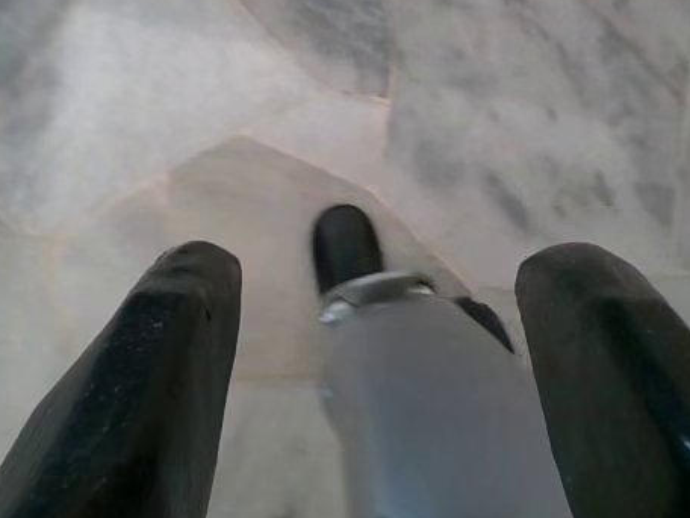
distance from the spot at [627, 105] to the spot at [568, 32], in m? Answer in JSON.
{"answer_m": 0.098}

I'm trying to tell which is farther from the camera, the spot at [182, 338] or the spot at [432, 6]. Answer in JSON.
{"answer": "spot at [432, 6]"}

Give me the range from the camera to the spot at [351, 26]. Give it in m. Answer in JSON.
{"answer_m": 0.616}

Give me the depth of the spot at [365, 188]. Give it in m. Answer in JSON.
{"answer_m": 0.627}

